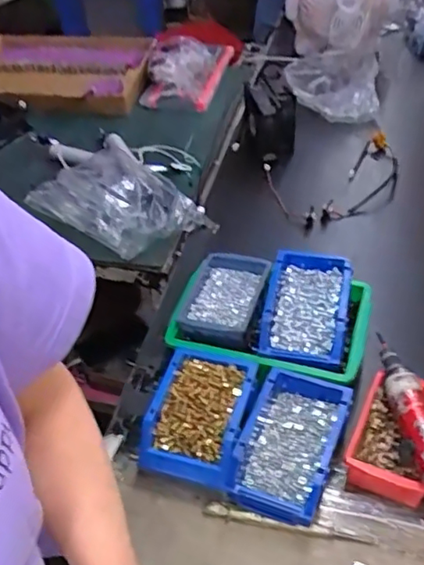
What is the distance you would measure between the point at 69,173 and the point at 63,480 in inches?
31.28

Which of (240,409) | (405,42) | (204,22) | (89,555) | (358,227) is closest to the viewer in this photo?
(89,555)

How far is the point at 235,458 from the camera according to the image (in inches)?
23.66

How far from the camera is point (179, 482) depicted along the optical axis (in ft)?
2.145

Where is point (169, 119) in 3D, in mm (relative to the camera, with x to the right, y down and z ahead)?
(-91, -344, 1293)

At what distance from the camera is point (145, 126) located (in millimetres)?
1271

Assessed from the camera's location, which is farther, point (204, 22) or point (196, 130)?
point (204, 22)

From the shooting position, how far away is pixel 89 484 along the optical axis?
443mm

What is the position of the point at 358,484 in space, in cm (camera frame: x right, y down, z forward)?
(17.0, 23.3, 64.5)

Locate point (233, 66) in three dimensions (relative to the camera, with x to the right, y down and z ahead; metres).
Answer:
(0.049, -0.490, 1.398)

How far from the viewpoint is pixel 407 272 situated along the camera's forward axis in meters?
0.943

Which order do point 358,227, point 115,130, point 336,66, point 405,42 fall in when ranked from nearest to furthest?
point 358,227 < point 115,130 < point 336,66 < point 405,42

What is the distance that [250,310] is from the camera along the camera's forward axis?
78.2 cm

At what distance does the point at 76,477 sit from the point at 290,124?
2.808 feet

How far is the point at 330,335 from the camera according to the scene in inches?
27.75

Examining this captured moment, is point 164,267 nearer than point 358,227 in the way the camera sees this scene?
Yes

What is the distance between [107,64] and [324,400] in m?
1.105

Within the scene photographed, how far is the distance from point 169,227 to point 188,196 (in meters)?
0.116

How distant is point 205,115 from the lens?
4.246 ft

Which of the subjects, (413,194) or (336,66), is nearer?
(413,194)

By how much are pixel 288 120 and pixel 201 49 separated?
0.356m

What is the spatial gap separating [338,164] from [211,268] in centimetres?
48.3

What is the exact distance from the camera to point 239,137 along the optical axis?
3.953 ft
